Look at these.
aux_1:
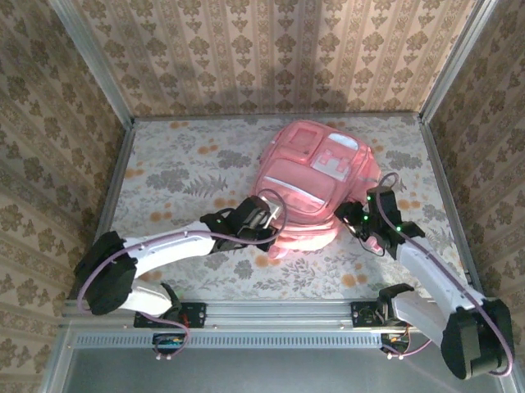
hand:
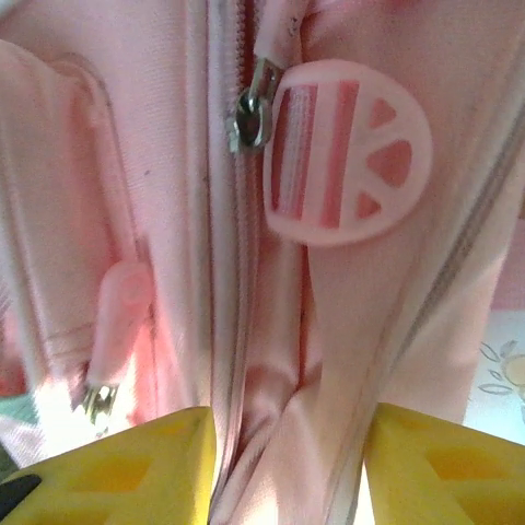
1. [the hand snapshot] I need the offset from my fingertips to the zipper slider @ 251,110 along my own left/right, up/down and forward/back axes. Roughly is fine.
left 1 centimetre; up 6 centimetres; forward 4 centimetres
